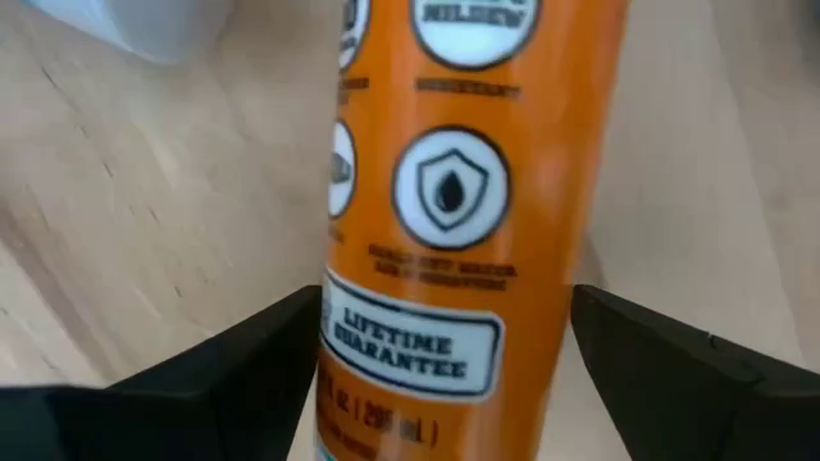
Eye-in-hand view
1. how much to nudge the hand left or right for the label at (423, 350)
0.008 m to the left
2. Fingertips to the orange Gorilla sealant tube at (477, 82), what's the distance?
0.066 m
